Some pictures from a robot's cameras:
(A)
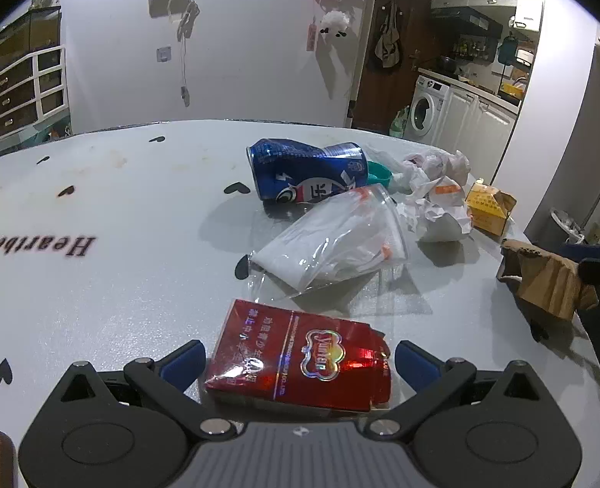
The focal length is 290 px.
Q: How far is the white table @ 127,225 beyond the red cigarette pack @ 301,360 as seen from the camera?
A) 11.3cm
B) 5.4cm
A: A
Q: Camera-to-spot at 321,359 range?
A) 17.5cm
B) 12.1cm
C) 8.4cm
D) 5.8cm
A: B
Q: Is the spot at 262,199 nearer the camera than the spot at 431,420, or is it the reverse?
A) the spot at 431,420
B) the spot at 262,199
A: A
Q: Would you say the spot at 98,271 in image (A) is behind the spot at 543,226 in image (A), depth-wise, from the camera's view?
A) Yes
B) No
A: B
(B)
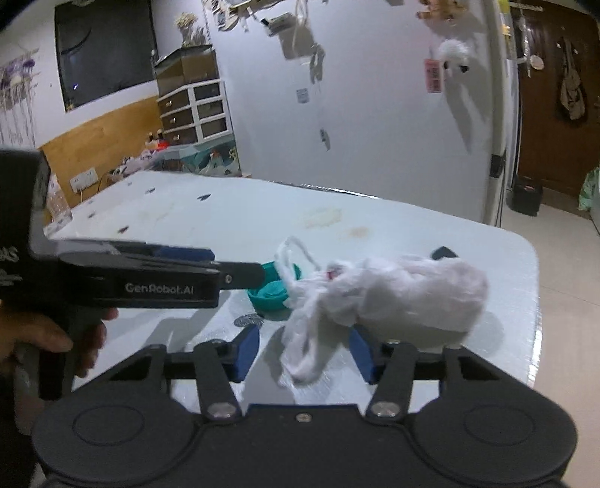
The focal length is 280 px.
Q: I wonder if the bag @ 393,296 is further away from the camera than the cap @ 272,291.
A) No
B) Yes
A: A
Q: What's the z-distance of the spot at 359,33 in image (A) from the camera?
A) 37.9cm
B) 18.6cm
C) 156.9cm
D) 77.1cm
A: D
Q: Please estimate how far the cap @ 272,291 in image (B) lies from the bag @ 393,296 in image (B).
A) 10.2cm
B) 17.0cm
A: A
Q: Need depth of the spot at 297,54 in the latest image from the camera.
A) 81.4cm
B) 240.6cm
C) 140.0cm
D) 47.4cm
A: A
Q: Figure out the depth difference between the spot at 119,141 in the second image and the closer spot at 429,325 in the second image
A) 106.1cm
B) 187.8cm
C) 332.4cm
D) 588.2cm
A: A
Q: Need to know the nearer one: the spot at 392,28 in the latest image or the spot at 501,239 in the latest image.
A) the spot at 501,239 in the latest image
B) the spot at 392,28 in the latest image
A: A
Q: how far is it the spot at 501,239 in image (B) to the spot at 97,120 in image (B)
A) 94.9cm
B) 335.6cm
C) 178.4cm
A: C
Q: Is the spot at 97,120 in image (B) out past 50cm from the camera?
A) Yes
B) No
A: A
